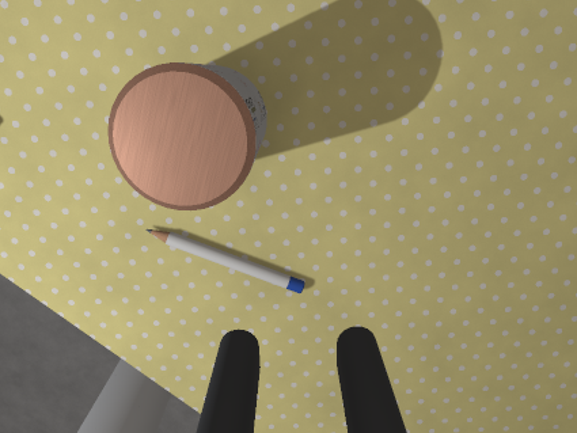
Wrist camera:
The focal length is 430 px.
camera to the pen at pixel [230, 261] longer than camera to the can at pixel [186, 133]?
Yep

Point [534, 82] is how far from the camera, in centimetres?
Estimated at 30.6 cm.

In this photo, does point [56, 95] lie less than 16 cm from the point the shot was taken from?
Nope

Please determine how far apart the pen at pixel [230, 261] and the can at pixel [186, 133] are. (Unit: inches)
Around 6.0 in, point to point.

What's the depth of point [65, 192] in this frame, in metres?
Roughly 0.334 m from the viewpoint.

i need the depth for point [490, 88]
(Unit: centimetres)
Maybe 30.7 cm.

